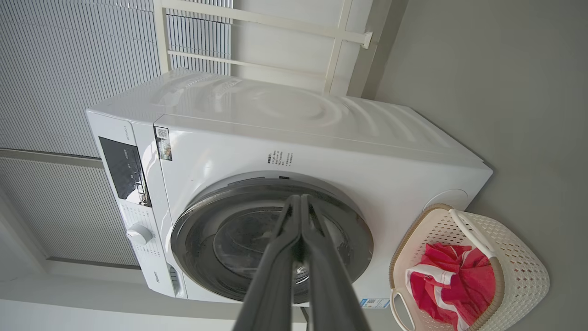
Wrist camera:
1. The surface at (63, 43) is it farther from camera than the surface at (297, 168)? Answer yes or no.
yes
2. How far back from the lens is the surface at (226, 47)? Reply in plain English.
The camera is 1256mm from the surface at (226, 47).
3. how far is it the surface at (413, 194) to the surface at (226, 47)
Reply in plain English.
That's roughly 1264mm.
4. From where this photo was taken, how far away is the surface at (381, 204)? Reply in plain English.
It's about 525mm away.
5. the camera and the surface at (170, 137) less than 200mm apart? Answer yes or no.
no
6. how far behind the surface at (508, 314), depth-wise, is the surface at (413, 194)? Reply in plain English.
154mm behind.
